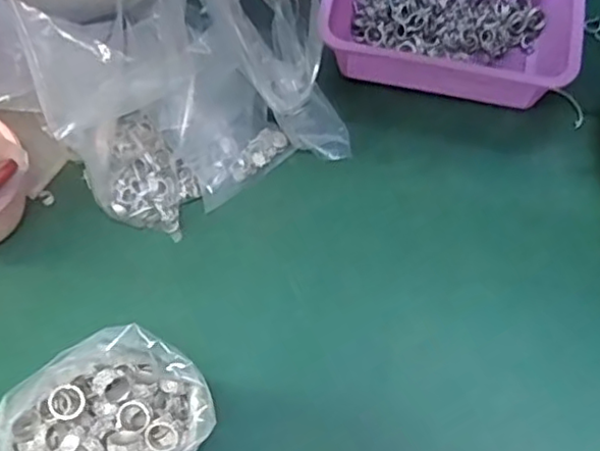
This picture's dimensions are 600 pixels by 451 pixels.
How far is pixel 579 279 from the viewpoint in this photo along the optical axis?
0.703 metres

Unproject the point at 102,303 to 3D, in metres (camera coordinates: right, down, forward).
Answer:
(-0.208, 0.084, 0.680)

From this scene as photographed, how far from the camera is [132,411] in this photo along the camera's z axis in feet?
1.643

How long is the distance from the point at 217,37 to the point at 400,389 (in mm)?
441

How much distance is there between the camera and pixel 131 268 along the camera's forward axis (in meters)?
0.700

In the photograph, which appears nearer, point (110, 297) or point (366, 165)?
point (110, 297)

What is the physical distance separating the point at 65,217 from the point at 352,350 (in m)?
0.354

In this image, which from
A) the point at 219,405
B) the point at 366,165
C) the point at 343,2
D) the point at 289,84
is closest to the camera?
the point at 219,405

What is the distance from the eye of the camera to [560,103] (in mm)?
836

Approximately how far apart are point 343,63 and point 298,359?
0.377 meters

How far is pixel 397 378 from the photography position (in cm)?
64.7

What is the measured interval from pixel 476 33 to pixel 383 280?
370 mm

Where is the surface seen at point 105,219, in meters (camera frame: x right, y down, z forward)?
(-0.215, -0.003, 0.729)

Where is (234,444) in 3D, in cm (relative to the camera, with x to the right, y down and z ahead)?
(-6.4, 21.7, 61.3)

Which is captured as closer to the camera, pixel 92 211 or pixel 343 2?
pixel 92 211

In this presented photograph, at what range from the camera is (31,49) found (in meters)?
0.613

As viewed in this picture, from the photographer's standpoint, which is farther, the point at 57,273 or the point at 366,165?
the point at 366,165

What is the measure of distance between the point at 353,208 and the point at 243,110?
17.7 cm

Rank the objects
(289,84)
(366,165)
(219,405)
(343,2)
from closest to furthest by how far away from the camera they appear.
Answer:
(219,405)
(289,84)
(366,165)
(343,2)

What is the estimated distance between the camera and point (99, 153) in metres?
0.694

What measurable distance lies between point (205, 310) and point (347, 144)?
265mm

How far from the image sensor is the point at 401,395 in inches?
25.12

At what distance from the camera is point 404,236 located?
2.389ft
